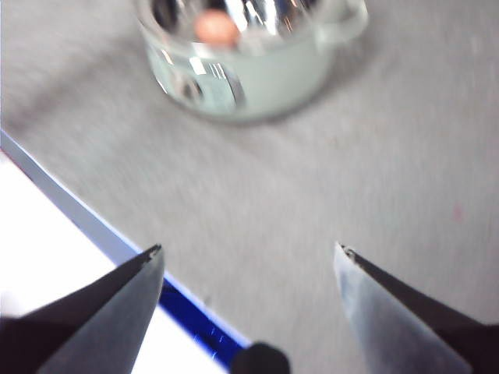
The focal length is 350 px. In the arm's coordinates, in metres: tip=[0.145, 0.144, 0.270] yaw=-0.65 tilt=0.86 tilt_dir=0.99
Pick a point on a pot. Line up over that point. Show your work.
Pot: pixel (250, 78)
Going straight down, the gripper lands at: (274, 335)
Offset right in the image ≈ -0.020 m
Offset up in the image ≈ 0.244 m
Image right, in the arm's axes = (cos(yaw), sin(yaw)) = (cos(-0.65), sin(-0.65)) = (0.796, -0.605)
Image up, in the arm's axes = (-sin(yaw), cos(yaw)) = (0.605, 0.796)
Move = offset right × image right + offset up × image up = -0.020 × (0.796, -0.605) + 0.244 × (0.605, 0.796) = (0.132, 0.206) m
Goal = tip + move = (0.145, 0.144) + (0.132, 0.206) = (0.277, 0.350) m
Distance to move = √(0.132² + 0.206²) = 0.245 m
Lined up to begin with (within 0.02 m)? 0.245 ≥ 0.02, so no
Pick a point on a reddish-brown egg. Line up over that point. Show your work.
Reddish-brown egg: pixel (217, 27)
Going straight down, the gripper lands at: (274, 335)
Offset right in the image ≈ -0.064 m
Offset up in the image ≈ 0.345 m
Image right, in the arm's axes = (cos(yaw), sin(yaw)) = (cos(-0.65), sin(-0.65)) = (0.796, -0.605)
Image up, in the arm's axes = (-sin(yaw), cos(yaw)) = (0.605, 0.796)
Move = offset right × image right + offset up × image up = -0.064 × (0.796, -0.605) + 0.345 × (0.605, 0.796) = (0.158, 0.313) m
Goal = tip + move = (0.145, 0.144) + (0.158, 0.313) = (0.303, 0.457) m
Distance to move = √(0.158² + 0.313²) = 0.351 m
Lined up to begin with (within 0.02 m)? 0.351 ≥ 0.02, so no
